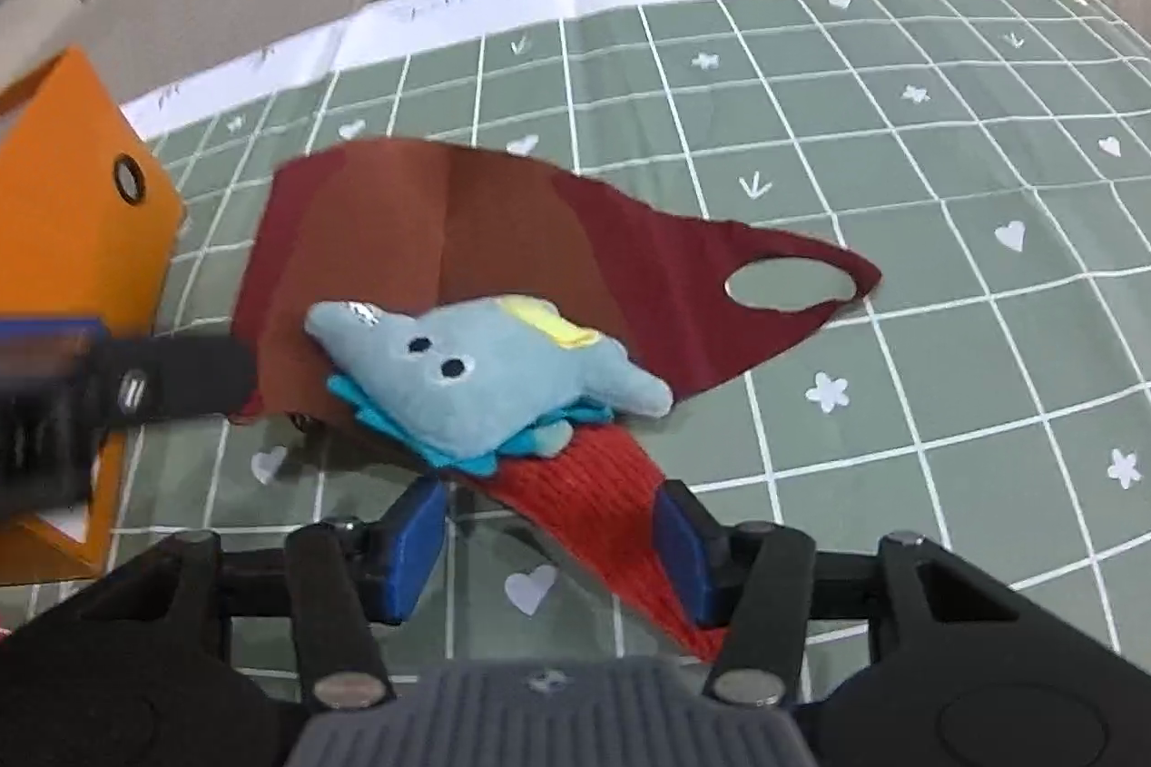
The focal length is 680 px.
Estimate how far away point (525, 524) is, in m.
0.186
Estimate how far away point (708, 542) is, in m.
0.105
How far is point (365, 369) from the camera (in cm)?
16.8
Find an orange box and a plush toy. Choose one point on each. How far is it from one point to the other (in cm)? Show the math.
Orange box: pixel (40, 206), depth: about 20.5 cm
Plush toy: pixel (473, 382), depth: about 16.0 cm
Difference in the image plane: about 18.9 cm
Depth difference = 20.5 - 16.0 = 4.5 cm
Distance = sqrt(difference in the image plane^2 + depth difference^2) = sqrt(18.9^2 + 4.5^2) = 19.4 cm
